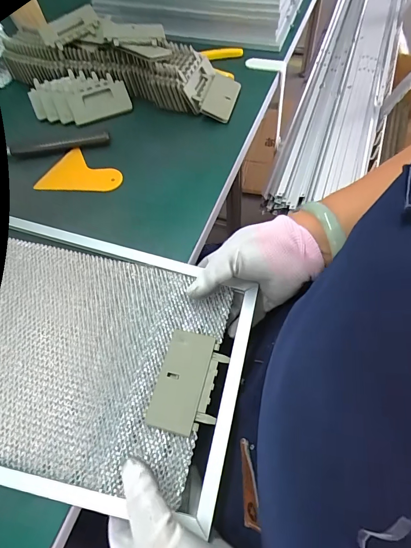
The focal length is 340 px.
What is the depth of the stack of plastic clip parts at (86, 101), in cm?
50.7
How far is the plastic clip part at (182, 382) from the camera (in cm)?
29.9
